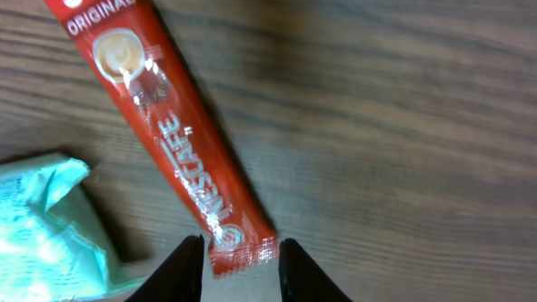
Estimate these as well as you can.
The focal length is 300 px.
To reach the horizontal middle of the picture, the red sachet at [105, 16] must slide right.
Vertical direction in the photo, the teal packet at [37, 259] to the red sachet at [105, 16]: up.
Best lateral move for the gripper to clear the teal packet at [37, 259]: right.
